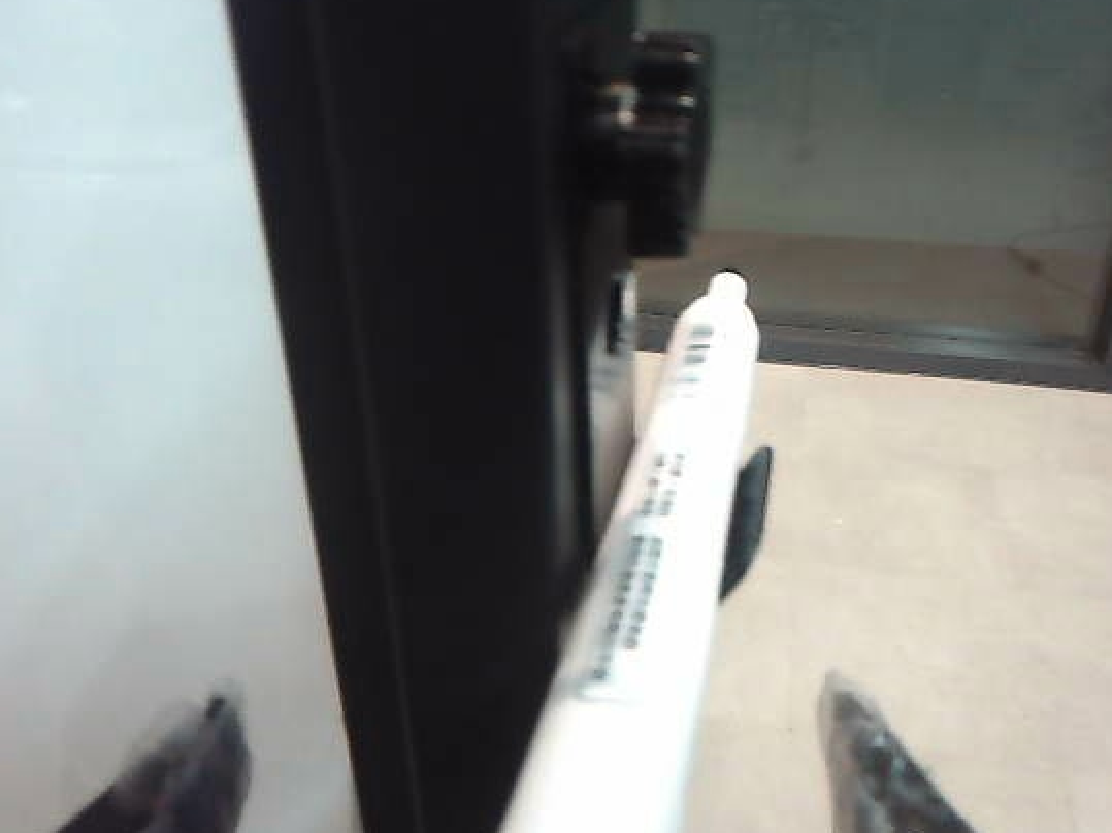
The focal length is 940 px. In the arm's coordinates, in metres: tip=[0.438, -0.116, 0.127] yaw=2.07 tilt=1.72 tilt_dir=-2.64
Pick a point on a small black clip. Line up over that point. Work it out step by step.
Small black clip: pixel (743, 524)
Where the gripper would land: (534, 710)
Offset right in the image ≈ 0.023 m
Offset up in the image ≈ 0.026 m
Image right, in the arm's axes = (cos(yaw), sin(yaw)) = (cos(2.07), sin(2.07)) = (-0.479, 0.878)
Image up, in the arm's axes = (-sin(yaw), cos(yaw)) = (-0.878, -0.479)
Move = offset right × image right + offset up × image up = 0.023 × (-0.479, 0.878) + 0.026 × (-0.878, -0.479) = (-0.034, 0.008) m
Target = tip + move = (0.438, -0.116) + (-0.034, 0.008) = (0.404, -0.108) m
Distance to move = √((-0.034)² + 0.008²) = 0.035 m
Lined up already (within 0.02 m)? 0.035 ≥ 0.02, so no
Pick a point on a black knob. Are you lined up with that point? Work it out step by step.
Black knob: pixel (644, 122)
Where the gripper would land: (534, 710)
Offset right in the image ≈ 0.010 m
Offset up in the image ≈ 0.012 m
Image right, in the arm's axes = (cos(yaw), sin(yaw)) = (cos(2.07), sin(2.07)) = (-0.479, 0.878)
Image up, in the arm's axes = (-sin(yaw), cos(yaw)) = (-0.878, -0.479)
Move = offset right × image right + offset up × image up = 0.010 × (-0.479, 0.878) + 0.012 × (-0.878, -0.479) = (-0.015, 0.003) m
Target = tip + move = (0.438, -0.116) + (-0.015, 0.003) = (0.423, -0.113) m
Distance to move = √((-0.015)² + 0.003²) = 0.015 m
Lined up (within 0.02 m)? 0.015 < 0.02, so yes
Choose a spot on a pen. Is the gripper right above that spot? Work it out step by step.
Pen: pixel (652, 553)
Where the gripper would land: (534, 710)
Offset right in the image ≈ 0.012 m
Offset up in the image ≈ 0.012 m
Image right, in the arm's axes = (cos(yaw), sin(yaw)) = (cos(2.07), sin(2.07)) = (-0.479, 0.878)
Image up, in the arm's axes = (-sin(yaw), cos(yaw)) = (-0.878, -0.479)
Move = offset right × image right + offset up × image up = 0.012 × (-0.479, 0.878) + 0.012 × (-0.878, -0.479) = (-0.016, 0.005) m
Target = tip + move = (0.438, -0.116) + (-0.016, 0.005) = (0.422, -0.111) m
Distance to move = √((-0.016)² + 0.005²) = 0.017 m
Lined up (within 0.02 m)? 0.017 < 0.02, so yes
